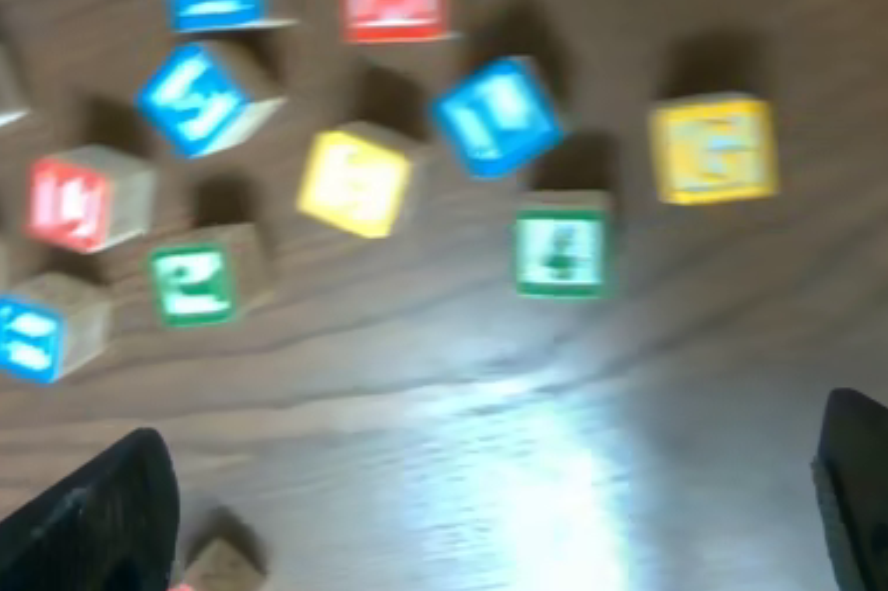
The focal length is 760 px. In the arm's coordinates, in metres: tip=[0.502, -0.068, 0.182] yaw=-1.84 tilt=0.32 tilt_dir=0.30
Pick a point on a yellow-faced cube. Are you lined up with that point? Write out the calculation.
Yellow-faced cube: pixel (709, 129)
Going straight down, the gripper lands at: (559, 225)
Gap right in the image ≈ 0.045 m
Gap up in the image ≈ 0.032 m
Image right, in the arm's axes = (cos(yaw), sin(yaw)) = (cos(-1.84), sin(-1.84)) = (-0.266, -0.964)
Image up, in the arm's axes = (-sin(yaw), cos(yaw)) = (0.964, -0.266)
Move = gap right × image right + gap up × image up = 0.045 × (-0.266, -0.964) + 0.032 × (0.964, -0.266) = (0.019, -0.052) m
Target = tip + move = (0.502, -0.068) + (0.019, -0.052) = (0.521, -0.120) m
Length of the move = √(0.019² + (-0.052)²) = 0.055 m
Lined up (within 0.02 m)? 0.055 ≥ 0.02, so no
